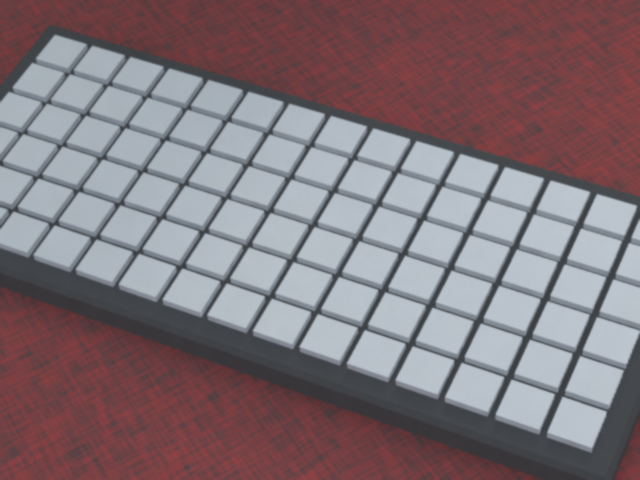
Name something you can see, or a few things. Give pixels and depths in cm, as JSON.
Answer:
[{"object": "keyboard", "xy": [326, 253], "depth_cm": 60.1}]

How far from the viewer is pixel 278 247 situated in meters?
0.604

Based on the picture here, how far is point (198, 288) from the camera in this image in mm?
593

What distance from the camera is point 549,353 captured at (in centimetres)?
56.6

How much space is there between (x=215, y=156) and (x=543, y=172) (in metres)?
0.132

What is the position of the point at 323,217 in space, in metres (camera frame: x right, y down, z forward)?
(0.001, -0.009, 0.613)

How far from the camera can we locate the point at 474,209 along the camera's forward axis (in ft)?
2.005

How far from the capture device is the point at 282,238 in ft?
1.991

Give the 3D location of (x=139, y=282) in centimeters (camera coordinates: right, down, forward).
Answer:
(-6.8, 1.6, 59.7)

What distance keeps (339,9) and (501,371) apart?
22.1cm

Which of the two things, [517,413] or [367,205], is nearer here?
[517,413]

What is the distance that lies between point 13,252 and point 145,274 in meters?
0.056

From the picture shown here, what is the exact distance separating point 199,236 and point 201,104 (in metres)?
0.070

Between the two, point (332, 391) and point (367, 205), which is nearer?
point (332, 391)

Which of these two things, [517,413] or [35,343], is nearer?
[517,413]

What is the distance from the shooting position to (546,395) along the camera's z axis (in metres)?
0.554

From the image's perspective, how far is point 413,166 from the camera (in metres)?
0.627

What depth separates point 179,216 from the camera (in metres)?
0.617
